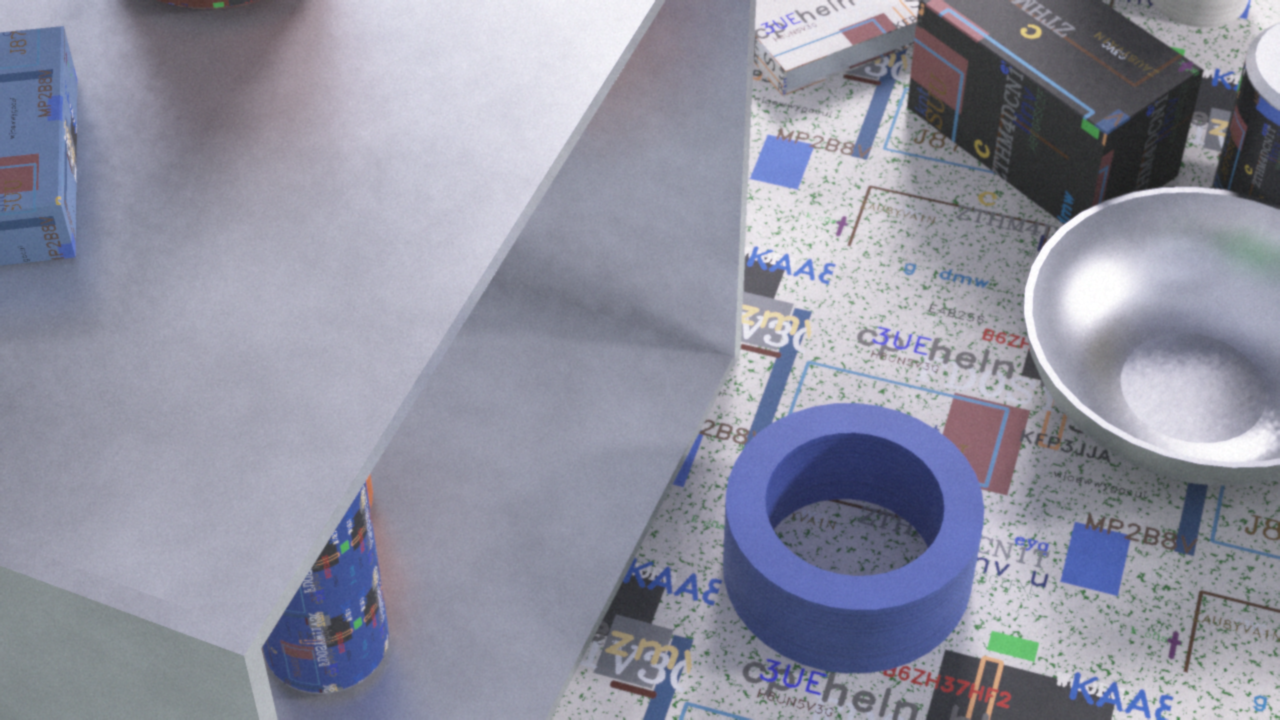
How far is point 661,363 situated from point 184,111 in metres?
0.365

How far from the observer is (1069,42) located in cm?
113.5

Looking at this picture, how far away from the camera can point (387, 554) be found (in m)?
1.018

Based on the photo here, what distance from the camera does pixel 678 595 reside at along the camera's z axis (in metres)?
1.013

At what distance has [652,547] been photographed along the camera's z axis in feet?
3.378

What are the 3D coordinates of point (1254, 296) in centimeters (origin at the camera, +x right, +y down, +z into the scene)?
(29.3, -3.0, 110.7)

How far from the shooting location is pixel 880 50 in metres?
1.235

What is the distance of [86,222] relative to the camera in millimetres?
740

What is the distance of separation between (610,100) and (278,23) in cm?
22.8

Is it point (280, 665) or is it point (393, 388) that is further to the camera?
point (280, 665)

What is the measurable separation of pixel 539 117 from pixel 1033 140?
435 millimetres

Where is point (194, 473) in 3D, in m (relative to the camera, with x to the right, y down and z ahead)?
(-0.129, 0.033, 0.674)

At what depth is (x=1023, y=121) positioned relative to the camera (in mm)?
1139

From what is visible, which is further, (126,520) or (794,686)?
(794,686)

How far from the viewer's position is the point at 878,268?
1138 mm

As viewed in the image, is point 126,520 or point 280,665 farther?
point 280,665

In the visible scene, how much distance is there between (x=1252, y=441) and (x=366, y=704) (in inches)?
16.47
